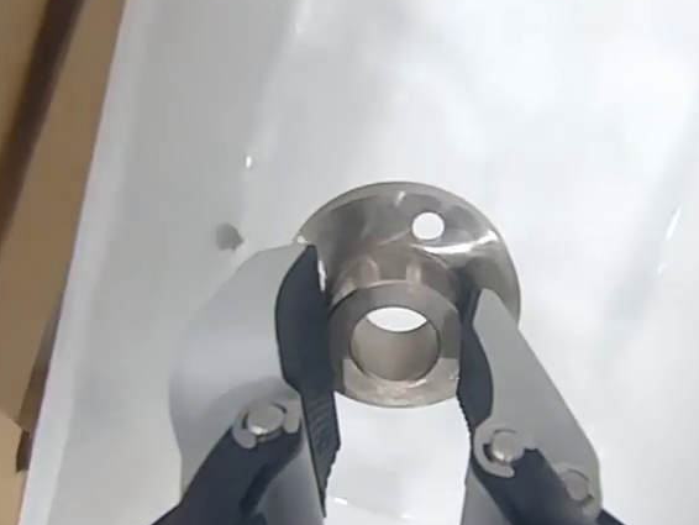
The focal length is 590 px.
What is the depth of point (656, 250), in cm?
23.8
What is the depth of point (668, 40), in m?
0.22
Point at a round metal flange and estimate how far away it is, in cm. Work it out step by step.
Position in the image: (397, 247)
Endpoints: (388, 183), (444, 399)
Size in the image = sqrt((444 - 388)**2 + (399 - 183)**2) = 223 px
True size ~ 5.2 cm
Distance from the camera = focal length * true size / size in the image = 590 * 5.2 / 223 = 13.8 cm
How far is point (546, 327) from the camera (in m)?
0.25
